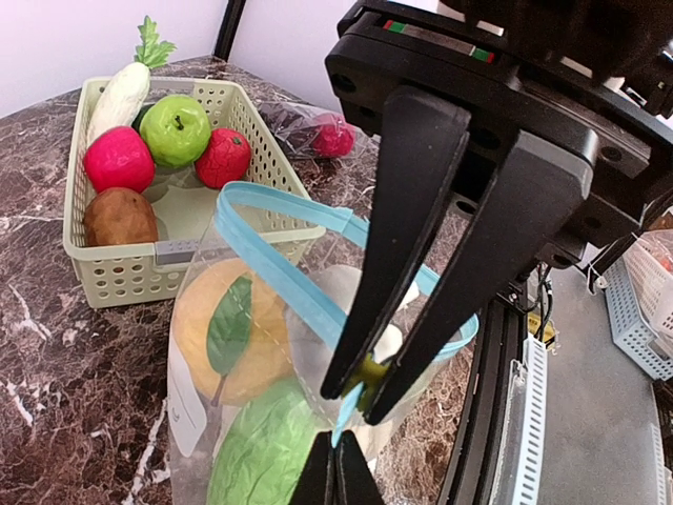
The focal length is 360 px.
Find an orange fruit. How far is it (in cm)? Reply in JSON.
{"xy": [197, 316], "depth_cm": 15.0}
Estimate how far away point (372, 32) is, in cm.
8.0
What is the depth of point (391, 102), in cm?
7.6
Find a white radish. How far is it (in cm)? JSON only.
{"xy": [116, 95], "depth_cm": 32.7}
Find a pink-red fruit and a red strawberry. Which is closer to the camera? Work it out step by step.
Pink-red fruit: at (118, 158), depth ≈ 29.2 cm
Red strawberry: at (224, 156), depth ≈ 37.1 cm
Comparison: 29.2 < 37.1
Closer to the camera: pink-red fruit
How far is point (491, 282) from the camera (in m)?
0.071
